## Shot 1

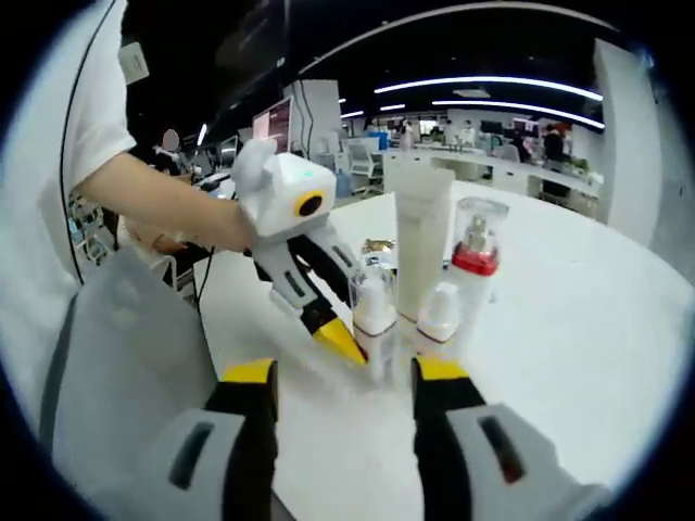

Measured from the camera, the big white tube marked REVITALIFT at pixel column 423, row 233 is 18.2 centimeters away.
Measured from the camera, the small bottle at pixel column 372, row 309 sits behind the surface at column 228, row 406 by 9.0 centimeters.
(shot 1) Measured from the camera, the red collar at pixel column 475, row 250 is 14.6 centimeters away.
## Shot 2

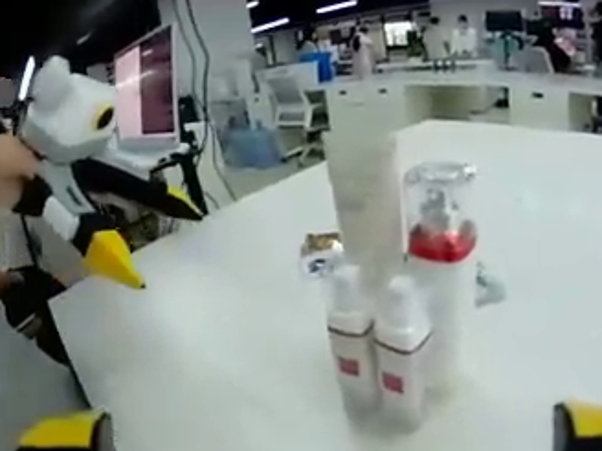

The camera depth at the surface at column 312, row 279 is 44.4 centimeters.
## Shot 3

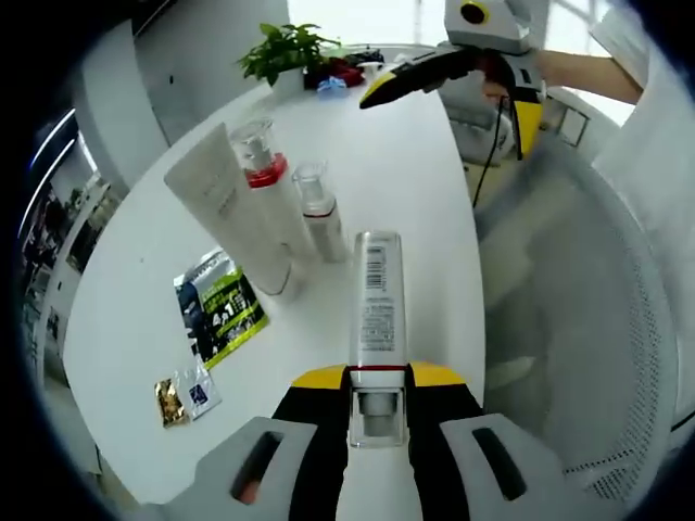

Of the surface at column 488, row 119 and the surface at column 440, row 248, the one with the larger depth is the surface at column 488, row 119.
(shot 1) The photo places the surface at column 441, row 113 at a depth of 436.3 centimeters.
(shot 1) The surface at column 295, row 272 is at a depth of 18.9 centimeters.
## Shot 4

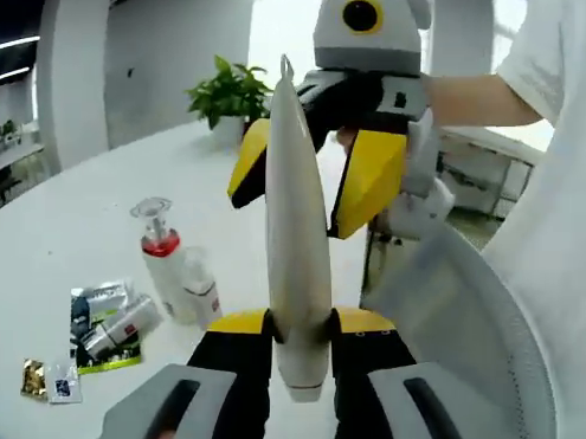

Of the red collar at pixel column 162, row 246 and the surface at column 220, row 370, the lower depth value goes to the surface at column 220, row 370.
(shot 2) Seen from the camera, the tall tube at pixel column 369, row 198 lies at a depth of 24.1 centimeters.
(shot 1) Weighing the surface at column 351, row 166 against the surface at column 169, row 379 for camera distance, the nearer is the surface at column 169, row 379.
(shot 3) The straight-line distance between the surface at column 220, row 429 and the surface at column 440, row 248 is 33.6 centimeters.
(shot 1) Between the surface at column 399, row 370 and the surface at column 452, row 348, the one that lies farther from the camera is the surface at column 399, row 370.
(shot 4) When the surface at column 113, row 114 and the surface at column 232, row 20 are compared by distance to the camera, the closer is the surface at column 232, row 20.
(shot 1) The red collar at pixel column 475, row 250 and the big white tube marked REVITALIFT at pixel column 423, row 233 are 4.9 centimeters apart.
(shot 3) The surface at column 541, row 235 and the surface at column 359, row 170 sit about 29.4 centimeters from each other.
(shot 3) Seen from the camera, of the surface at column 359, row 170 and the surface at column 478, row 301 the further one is the surface at column 359, row 170.
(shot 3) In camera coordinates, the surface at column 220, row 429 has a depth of 16.2 centimeters.
